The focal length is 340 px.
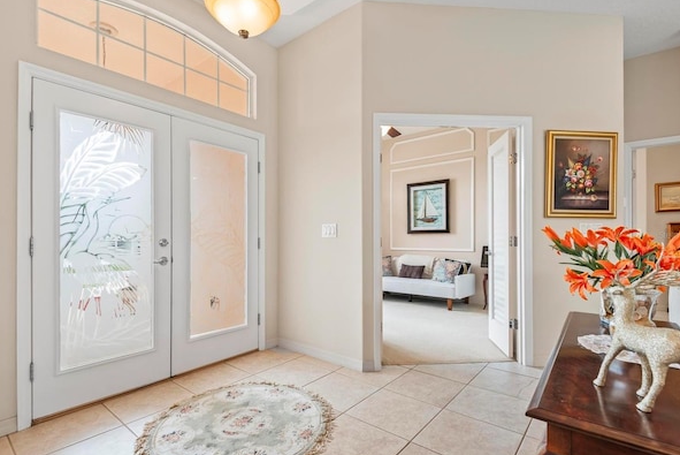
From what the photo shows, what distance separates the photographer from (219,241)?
9.74ft

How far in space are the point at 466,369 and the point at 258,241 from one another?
217cm

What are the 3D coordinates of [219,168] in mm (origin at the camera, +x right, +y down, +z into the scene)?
(-1060, -513, 2965)

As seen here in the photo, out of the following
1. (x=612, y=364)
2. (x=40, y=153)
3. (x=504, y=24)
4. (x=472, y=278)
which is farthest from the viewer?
(x=472, y=278)

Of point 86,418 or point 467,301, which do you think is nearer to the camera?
point 86,418

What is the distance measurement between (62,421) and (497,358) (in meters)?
3.28

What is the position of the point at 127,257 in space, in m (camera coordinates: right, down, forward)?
(-1.52, 0.21, 2.38)

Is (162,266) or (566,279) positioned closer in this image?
(566,279)

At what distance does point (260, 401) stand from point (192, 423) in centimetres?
43

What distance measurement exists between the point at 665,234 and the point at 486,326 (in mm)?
3412

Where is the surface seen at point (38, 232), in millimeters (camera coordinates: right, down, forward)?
(-1804, 28, 1988)

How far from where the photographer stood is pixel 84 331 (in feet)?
7.13

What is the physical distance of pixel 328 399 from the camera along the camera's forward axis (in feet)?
7.56

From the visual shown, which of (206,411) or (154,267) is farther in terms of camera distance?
(154,267)

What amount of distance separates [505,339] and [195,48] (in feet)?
12.4

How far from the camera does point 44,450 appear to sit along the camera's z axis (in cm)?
171

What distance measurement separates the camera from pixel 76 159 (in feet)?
7.09

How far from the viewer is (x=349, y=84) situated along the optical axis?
2.97 m

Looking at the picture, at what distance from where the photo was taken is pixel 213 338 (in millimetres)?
2875

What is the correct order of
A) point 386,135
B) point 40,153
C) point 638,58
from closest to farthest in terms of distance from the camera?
point 40,153 < point 638,58 < point 386,135

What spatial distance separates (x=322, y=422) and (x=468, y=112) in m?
2.64

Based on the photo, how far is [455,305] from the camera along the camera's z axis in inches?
212

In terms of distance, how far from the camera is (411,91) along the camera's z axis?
9.66 feet
